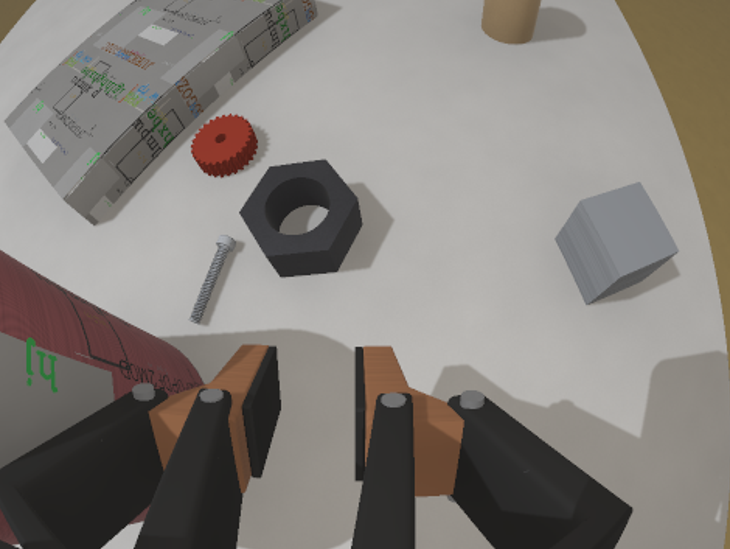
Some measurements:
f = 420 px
- distance from camera to pixel (x=285, y=52): 21 centimeters
- distance from camera to the book at (x=152, y=76): 18 centimeters
- distance from camera to the bolt at (x=212, y=276): 16 centimeters
- distance from camera to the cube at (x=614, y=241): 12 centimeters
- distance from camera to the nut at (x=295, y=195): 17 centimeters
